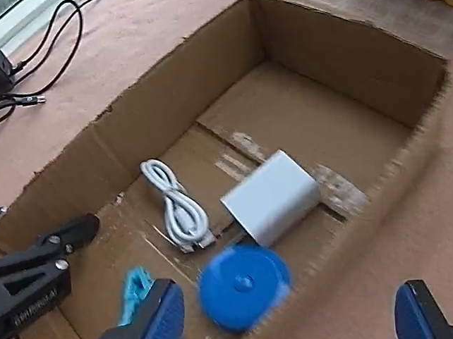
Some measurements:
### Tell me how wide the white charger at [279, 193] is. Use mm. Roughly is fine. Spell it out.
Forty-seven millimetres.

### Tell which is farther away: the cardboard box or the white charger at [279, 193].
The cardboard box.

